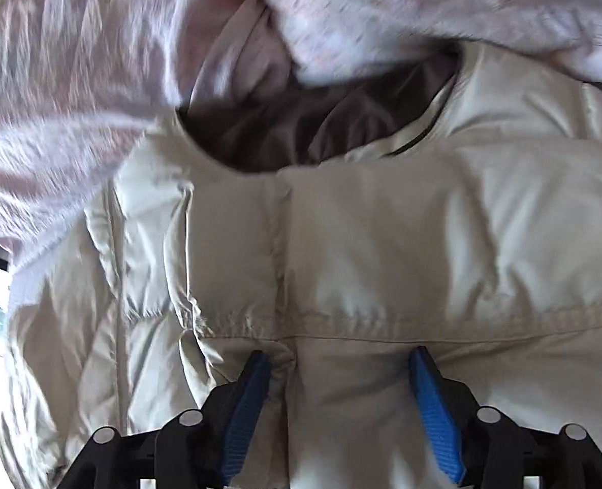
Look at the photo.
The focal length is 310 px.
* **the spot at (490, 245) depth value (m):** 0.112
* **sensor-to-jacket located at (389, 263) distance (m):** 0.116
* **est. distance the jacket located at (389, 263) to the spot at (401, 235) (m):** 0.012
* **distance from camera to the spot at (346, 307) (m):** 0.115
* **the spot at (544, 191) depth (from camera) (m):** 0.104
